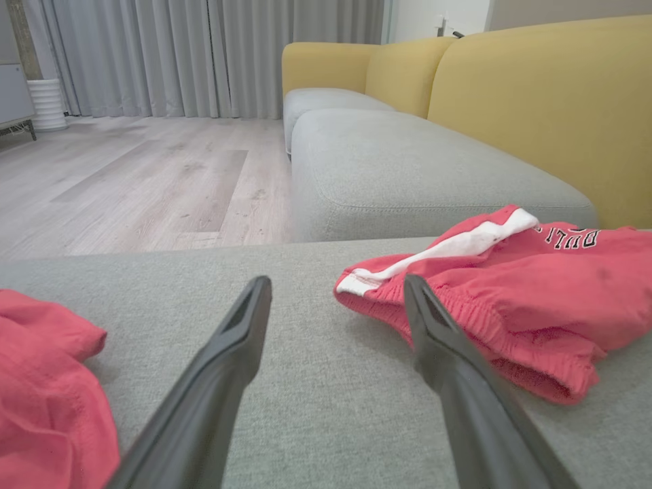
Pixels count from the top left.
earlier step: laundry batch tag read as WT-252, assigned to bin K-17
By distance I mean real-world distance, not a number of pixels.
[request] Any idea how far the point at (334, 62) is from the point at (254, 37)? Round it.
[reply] approximately 1.0 m
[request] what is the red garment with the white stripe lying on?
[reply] the grey sofa seat
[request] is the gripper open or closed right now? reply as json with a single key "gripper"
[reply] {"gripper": "open"}
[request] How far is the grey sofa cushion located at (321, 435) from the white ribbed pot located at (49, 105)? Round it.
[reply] approximately 3.3 m
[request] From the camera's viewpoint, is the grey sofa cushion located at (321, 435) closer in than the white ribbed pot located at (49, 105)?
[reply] yes
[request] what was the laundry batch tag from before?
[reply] WT-252
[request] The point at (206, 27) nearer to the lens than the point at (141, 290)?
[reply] no
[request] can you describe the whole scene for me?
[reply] it's a living room with a sofa that has grey seats and a yellow back, and red clothing lies on the grey fabric up close. two dark gripper fingers reach in from the bottom. behind is a pale wood floor, with grey curtains, a white ribbed pot and part of a low cabinet at the back.
